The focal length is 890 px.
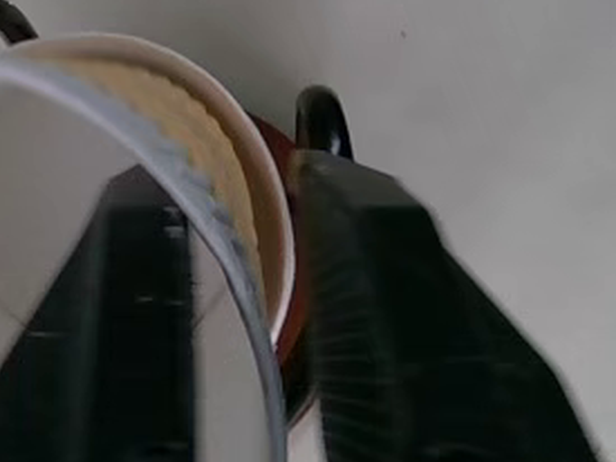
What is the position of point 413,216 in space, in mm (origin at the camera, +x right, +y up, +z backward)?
(9, 1, -79)

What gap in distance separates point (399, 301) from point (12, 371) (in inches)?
1.20

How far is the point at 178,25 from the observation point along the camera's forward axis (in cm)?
25.6

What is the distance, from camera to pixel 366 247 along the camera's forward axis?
0.250 feet

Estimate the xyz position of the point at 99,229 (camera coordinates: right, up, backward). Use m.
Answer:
(-0.018, 0.000, -0.076)

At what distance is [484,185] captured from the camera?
257 millimetres

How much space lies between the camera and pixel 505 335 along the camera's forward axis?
7.3 centimetres

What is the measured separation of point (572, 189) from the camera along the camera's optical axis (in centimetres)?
25.9

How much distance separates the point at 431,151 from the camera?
0.257 m

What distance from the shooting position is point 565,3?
0.869 feet

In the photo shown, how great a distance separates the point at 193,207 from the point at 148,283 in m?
0.011

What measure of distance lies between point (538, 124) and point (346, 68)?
0.055 metres

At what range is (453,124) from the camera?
0.848ft

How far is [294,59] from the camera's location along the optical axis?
258 mm

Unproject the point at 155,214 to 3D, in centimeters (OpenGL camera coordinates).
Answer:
(-1.3, 0.1, -7.7)
